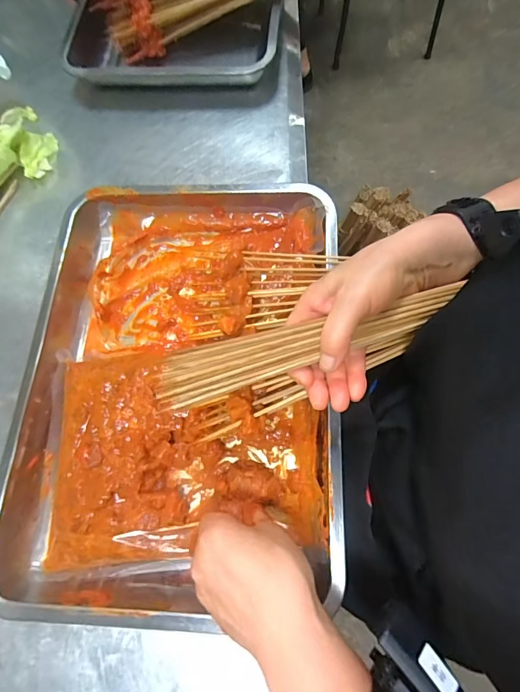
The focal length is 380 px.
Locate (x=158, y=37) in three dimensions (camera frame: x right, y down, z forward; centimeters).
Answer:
(-14.1, -43.4, 48.7)

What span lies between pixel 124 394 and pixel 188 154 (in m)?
0.314

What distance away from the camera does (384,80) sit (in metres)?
1.184

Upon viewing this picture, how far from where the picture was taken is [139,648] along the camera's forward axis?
0.352 meters

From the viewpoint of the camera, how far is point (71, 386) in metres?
0.380

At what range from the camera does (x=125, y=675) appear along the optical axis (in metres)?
0.347

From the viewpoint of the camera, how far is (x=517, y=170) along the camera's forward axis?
1090 mm

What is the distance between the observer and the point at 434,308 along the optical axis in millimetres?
274

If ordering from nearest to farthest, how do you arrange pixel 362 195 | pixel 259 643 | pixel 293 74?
1. pixel 259 643
2. pixel 293 74
3. pixel 362 195

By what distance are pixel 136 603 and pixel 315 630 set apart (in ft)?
0.499

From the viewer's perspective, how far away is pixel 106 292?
0.415 meters

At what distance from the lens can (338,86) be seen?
122.0 cm

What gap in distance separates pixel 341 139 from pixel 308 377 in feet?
3.963

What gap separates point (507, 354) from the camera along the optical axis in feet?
0.616

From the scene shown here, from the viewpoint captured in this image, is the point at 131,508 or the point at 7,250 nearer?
the point at 131,508

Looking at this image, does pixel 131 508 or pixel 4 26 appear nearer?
pixel 131 508

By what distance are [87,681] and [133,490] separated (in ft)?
0.480

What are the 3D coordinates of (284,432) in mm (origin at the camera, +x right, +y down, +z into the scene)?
(25, 79, 368)

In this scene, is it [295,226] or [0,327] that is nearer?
[295,226]

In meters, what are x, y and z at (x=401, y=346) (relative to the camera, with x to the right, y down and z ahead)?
(0.115, -0.001, 0.297)

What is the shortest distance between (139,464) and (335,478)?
0.173 metres

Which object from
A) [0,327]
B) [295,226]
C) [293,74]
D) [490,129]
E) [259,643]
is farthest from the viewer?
[490,129]

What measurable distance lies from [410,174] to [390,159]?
85 mm
